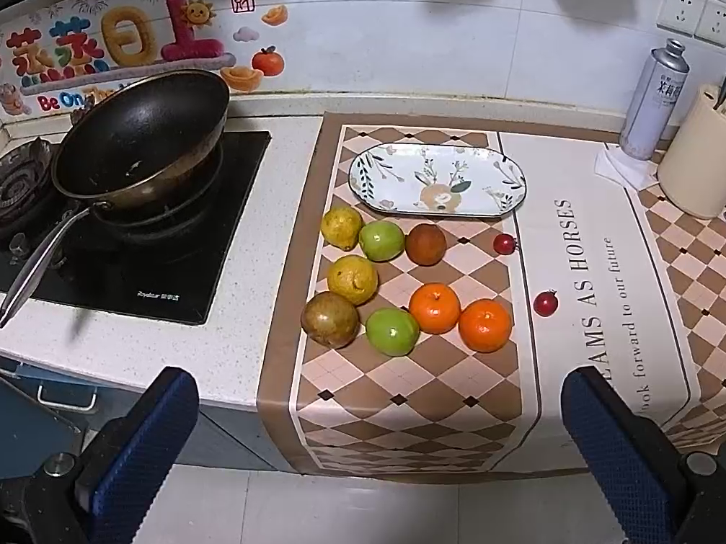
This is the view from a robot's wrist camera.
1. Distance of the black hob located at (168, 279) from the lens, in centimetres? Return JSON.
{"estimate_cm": 59.4}
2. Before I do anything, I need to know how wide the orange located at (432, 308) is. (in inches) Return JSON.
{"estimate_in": 2.3}
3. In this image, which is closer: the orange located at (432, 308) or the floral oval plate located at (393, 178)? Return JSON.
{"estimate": "orange"}
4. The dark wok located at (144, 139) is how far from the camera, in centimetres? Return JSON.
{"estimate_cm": 70.1}
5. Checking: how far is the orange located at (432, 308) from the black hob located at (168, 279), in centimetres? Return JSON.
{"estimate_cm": 38.0}
